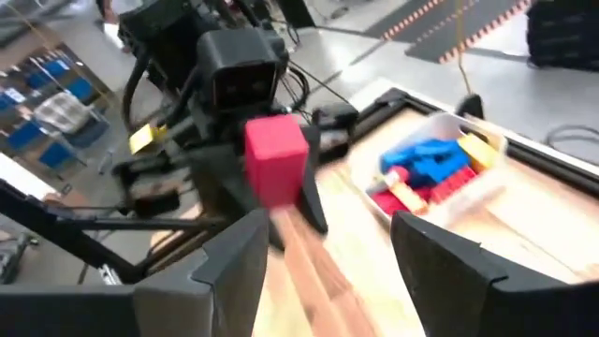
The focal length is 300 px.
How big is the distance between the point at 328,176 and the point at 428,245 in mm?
584

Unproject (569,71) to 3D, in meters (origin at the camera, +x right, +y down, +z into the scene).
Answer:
(1.530, -0.572, 1.732)

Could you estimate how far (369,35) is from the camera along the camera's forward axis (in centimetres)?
357.1

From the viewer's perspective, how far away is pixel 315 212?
0.193 metres

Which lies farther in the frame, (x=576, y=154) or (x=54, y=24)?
(x=54, y=24)

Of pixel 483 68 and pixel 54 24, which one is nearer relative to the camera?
pixel 483 68

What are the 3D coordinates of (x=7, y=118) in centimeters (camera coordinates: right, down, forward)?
(-402.8, -71.1, 407.5)

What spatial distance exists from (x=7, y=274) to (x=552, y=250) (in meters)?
4.454

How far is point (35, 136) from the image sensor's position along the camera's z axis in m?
4.282

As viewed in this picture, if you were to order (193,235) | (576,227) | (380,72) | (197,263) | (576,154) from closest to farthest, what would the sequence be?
(197,263)
(576,227)
(193,235)
(576,154)
(380,72)

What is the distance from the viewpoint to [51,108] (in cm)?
406.7

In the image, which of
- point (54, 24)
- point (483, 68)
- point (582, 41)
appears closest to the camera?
point (582, 41)

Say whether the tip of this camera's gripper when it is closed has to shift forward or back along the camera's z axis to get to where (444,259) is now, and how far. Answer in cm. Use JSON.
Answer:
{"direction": "back", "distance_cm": 3.6}

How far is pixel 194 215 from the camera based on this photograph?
2.514ft

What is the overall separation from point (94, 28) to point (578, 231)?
5718 mm

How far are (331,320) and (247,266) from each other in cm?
40.3

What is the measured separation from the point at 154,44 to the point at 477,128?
0.439m

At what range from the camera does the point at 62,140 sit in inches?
165.34

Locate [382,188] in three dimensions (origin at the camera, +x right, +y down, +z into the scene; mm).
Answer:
(123, 28, 476)

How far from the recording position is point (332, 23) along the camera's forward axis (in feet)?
14.693

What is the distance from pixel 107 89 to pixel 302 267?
5.368 metres

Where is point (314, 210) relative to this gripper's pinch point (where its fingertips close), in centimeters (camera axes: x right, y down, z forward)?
(-0.4, 0.6, 8.4)

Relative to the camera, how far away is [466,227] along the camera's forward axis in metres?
0.436

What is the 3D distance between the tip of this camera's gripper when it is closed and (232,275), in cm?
4.9

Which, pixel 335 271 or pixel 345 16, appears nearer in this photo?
pixel 335 271

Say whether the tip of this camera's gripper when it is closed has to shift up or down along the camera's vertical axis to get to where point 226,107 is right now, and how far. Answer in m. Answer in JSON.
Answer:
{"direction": "up", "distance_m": 0.064}

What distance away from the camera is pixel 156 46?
0.750ft
